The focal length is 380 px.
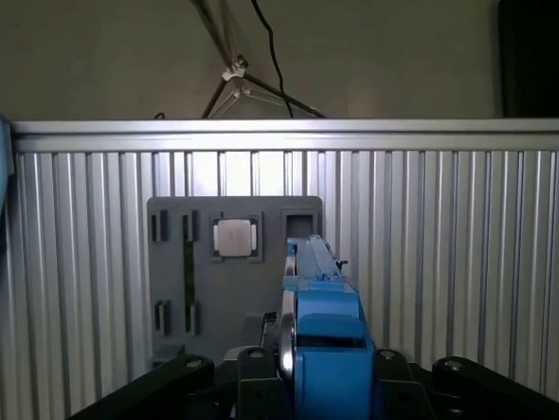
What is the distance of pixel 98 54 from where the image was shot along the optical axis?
1.256 metres

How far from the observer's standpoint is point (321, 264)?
175mm

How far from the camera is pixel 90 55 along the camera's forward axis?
1256mm

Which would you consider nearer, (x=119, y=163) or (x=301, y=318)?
(x=301, y=318)

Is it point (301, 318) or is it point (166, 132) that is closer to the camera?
point (301, 318)

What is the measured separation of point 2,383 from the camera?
1.485ft

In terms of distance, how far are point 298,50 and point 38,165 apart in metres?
0.990

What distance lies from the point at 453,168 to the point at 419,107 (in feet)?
2.888

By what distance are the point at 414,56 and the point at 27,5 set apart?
1298 millimetres

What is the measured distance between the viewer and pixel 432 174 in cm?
44.7

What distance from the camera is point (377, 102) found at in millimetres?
1242

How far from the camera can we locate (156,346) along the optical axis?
0.445m

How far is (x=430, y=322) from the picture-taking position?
450 mm

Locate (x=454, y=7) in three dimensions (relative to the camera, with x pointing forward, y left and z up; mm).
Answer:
(1246, -583, 677)

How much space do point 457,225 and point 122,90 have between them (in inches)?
46.08

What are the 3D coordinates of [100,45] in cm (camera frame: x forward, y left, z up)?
(125.6, 59.6, 54.7)

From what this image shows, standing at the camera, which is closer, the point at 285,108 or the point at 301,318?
the point at 301,318

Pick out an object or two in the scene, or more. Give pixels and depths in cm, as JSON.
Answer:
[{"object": "disk", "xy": [286, 346], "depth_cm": 11.8}]
